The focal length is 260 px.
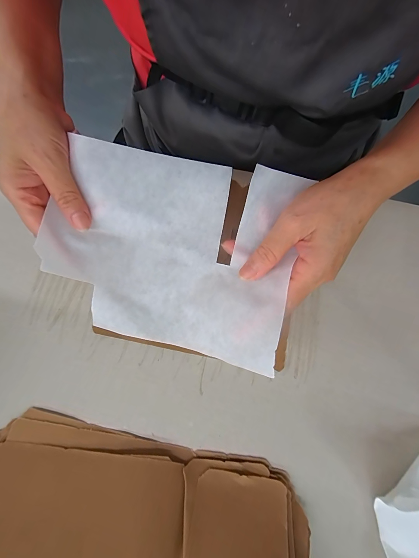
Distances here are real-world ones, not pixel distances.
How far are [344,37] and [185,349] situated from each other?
26.7 centimetres

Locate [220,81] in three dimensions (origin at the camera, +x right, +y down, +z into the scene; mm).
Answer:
(10, -174, 227)

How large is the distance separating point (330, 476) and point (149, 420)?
0.556 feet

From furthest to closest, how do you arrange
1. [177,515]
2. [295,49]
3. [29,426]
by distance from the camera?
[29,426]
[177,515]
[295,49]

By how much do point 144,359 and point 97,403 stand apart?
0.058m

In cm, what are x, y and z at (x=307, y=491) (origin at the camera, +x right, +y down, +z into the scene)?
(8.6, 18.7, 23.4)

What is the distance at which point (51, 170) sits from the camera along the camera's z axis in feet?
0.692

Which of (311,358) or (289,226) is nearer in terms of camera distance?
(289,226)

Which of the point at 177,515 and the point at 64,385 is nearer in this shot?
the point at 177,515

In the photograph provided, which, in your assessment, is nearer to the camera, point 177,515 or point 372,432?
point 177,515

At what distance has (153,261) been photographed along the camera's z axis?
0.254m

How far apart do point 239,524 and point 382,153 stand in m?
0.309

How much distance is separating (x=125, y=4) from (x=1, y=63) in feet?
0.365

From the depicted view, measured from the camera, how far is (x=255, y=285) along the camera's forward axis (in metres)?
0.222

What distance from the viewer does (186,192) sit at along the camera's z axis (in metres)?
0.247

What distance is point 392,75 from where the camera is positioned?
0.664 ft

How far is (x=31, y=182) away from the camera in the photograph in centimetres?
21.7

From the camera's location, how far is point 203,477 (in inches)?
8.89

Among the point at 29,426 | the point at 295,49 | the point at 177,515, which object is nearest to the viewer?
the point at 295,49

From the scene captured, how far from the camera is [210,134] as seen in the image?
296 mm

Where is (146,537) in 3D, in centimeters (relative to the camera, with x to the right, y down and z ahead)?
(-4.7, 19.4, 19.9)

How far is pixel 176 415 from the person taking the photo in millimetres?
245

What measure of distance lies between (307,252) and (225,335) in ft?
0.312
